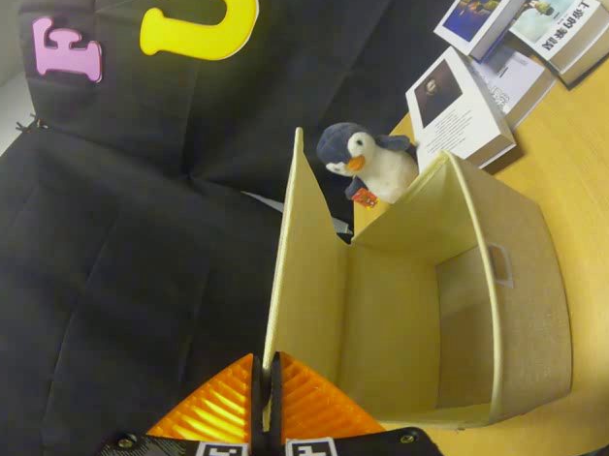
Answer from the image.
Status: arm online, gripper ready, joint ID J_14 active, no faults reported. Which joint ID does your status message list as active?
Joint J_14
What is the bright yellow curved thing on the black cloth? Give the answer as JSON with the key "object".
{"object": "letter U"}
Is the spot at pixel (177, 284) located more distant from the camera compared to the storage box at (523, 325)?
yep
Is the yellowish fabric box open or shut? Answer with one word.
Open
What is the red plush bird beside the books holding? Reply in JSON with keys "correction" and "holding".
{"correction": "the plush bird is dark blue-grey and white, not red", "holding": "a small red item"}
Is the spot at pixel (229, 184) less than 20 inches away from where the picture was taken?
nope
